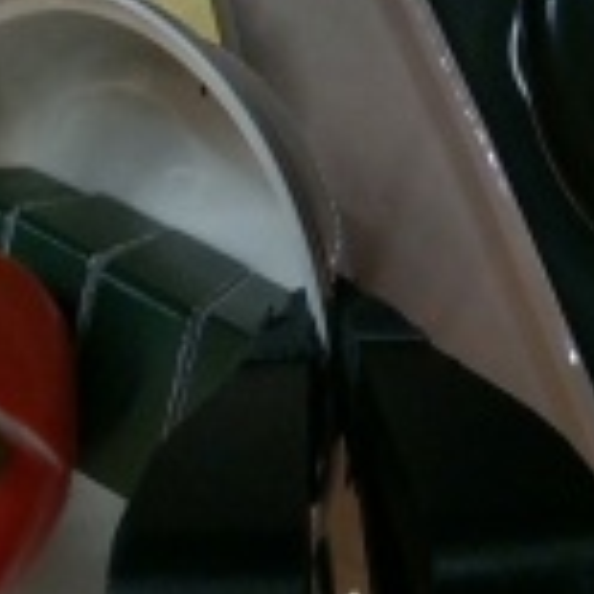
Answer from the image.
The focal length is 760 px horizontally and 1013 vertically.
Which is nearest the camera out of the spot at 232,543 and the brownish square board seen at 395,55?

It looks like the spot at 232,543 is nearer.

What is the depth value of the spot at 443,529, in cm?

It's roughly 7.6 cm from the lens.

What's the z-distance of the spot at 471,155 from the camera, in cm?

Around 21.9 cm.

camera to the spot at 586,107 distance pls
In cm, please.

Depth: 20.0 cm.

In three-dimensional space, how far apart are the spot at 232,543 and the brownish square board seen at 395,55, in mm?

Looks like 181 mm.

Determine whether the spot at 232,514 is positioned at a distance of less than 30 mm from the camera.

No.

